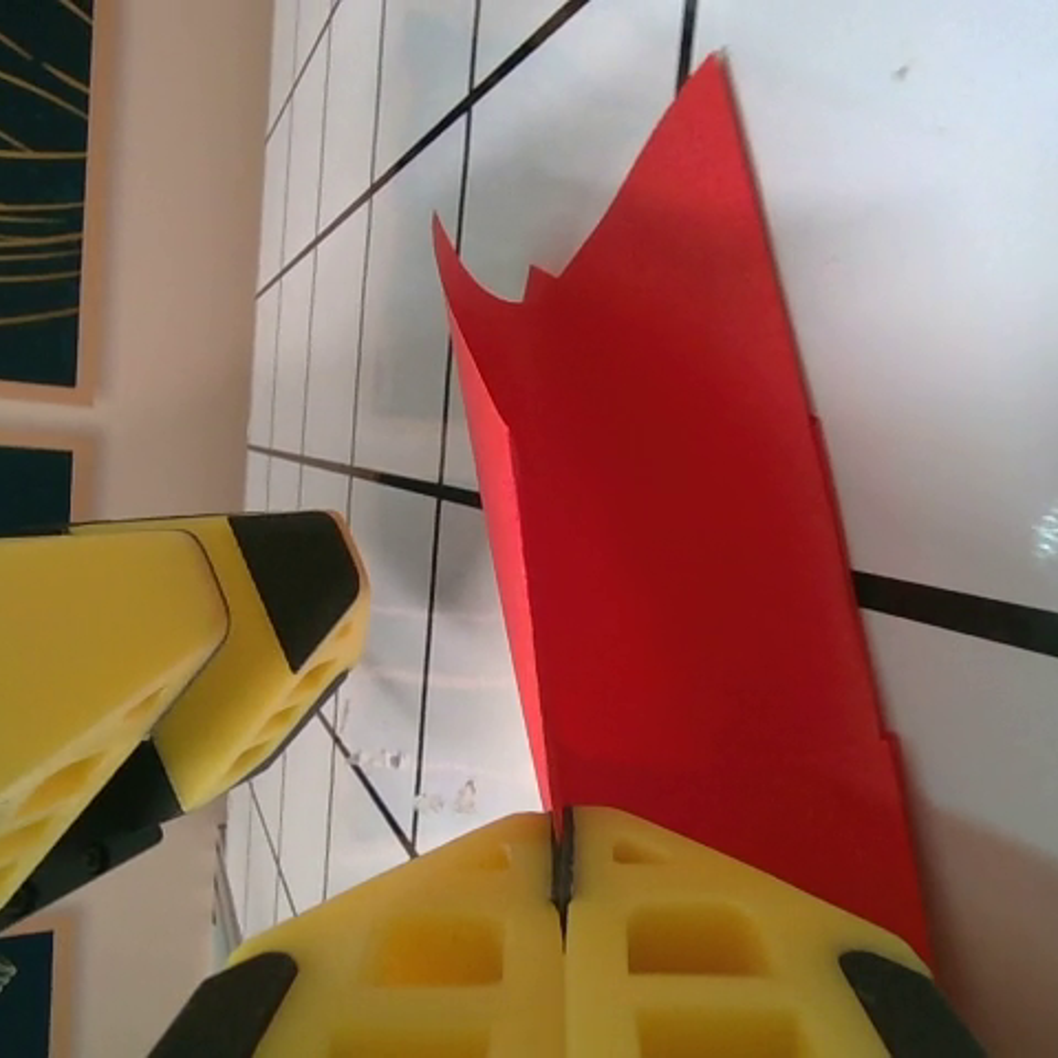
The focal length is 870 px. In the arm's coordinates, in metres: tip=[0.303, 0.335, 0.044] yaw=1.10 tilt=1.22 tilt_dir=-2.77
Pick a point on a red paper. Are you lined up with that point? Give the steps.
Red paper: at (702, 699)
Spot straight below the gripper: (770, 840)
Gap right in the image ≈ -0.010 m
Gap up in the image ≈ 0.017 m
Image right, in the arm's axes = (cos(yaw), sin(yaw)) = (cos(1.10), sin(1.10)) = (0.454, 0.891)
Image up, in the arm's axes = (-sin(yaw), cos(yaw)) = (-0.891, 0.454)
Move = gap right · image right + gap up · image up = -0.010 · (0.454, 0.891) + 0.017 · (-0.891, 0.454) = (-0.020, -0.001) m
Target = tip + move = (0.303, 0.335) + (-0.020, -0.001) = (0.283, 0.334) m
Distance to move = √((-0.020)² + (-0.001)²) = 0.02002 m
Lined up (within 0.02 m)? 0.02002 ≥ 0.02, so no
